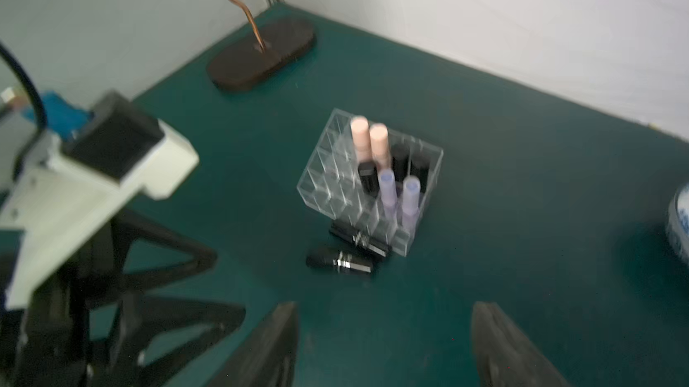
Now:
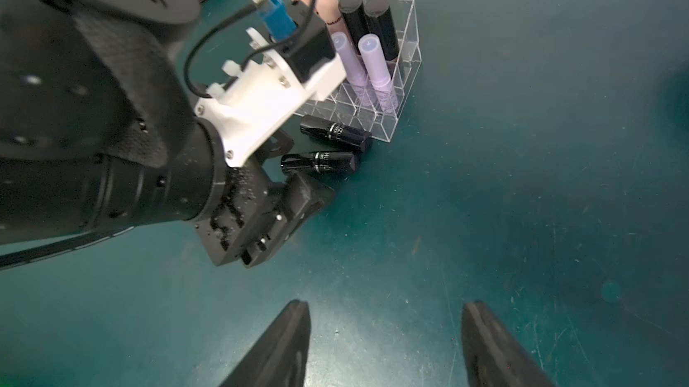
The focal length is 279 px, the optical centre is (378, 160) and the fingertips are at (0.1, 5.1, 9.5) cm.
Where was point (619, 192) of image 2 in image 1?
[590, 334]
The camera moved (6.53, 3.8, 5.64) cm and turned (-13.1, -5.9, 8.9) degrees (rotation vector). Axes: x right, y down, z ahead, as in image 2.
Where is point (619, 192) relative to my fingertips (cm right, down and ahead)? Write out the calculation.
Match in image 1: (590, 334)
Lens distortion: small, but non-square pixels can throw off triangulation
Estimated depth ≈ 22.3 cm
Right of the camera = (x - centre x) * depth / focal length = (619 - 378) * 22.3 / 279 = 19.3 cm
Down from the camera = (y - centre y) * depth / focal length = (192 - 160) * 22.3 / 279 = 2.6 cm
Offset = (right, down, depth) - fingertips = (19.3, 2.6, 22.3) - (0.1, 5.1, 9.5) = (19.2, -2.5, 12.8) cm
If I closed now, would that point be between the fingertips? no
